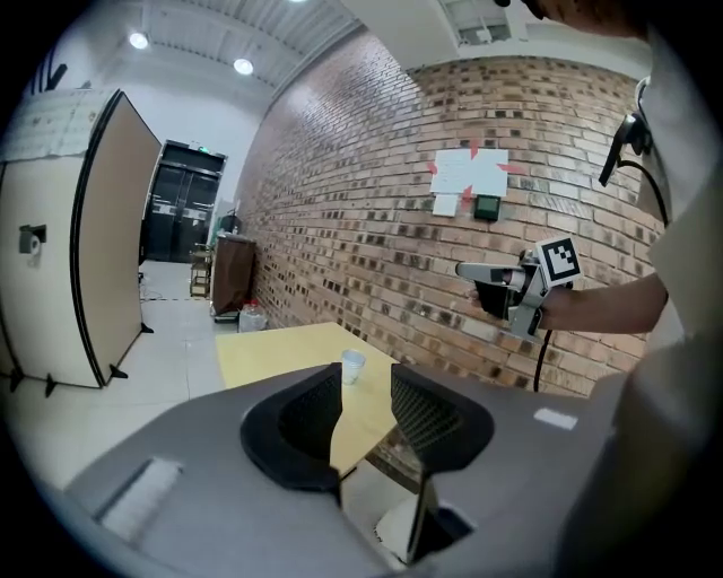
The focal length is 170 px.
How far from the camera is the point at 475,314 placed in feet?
1.733

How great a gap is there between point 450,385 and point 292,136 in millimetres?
2660

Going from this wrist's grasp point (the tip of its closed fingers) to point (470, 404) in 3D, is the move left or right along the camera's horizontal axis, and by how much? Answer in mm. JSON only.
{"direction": "right", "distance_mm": 32}

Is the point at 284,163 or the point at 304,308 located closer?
the point at 304,308

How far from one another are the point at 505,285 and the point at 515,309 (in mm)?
44

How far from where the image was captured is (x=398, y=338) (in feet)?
2.345

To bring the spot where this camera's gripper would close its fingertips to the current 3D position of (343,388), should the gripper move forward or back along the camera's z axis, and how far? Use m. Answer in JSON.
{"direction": "forward", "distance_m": 0.361}

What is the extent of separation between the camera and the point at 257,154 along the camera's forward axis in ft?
9.379

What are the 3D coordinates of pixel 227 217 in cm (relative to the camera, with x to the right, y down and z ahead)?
(-239.0, -116.1, 241.9)

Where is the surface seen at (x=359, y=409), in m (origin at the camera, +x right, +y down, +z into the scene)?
(-0.010, 0.347, 0.405)

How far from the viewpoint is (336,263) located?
3.215ft

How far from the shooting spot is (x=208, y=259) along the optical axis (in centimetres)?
228.3

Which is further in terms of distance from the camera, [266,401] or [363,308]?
[363,308]

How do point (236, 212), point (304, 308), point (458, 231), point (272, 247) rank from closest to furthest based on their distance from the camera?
point (458, 231) → point (304, 308) → point (272, 247) → point (236, 212)

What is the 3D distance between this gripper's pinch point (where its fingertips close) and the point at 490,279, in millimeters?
228

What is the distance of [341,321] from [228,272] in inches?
59.28

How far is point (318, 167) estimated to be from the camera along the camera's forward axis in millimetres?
1181

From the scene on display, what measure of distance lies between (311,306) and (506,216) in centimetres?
114.4

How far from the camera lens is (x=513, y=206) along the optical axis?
0.443m

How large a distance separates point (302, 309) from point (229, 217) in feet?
8.634

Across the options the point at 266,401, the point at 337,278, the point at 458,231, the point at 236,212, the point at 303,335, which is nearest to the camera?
the point at 266,401

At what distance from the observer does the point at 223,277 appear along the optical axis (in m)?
1.532

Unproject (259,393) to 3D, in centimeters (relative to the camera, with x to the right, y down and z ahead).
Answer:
(-4.2, 4.5, 5.5)

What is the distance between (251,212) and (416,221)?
2.784m

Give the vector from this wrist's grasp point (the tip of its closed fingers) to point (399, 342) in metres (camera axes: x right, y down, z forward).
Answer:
(0.148, 0.207, 0.600)

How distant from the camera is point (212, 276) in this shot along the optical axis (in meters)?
1.520

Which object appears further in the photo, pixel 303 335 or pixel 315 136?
pixel 315 136
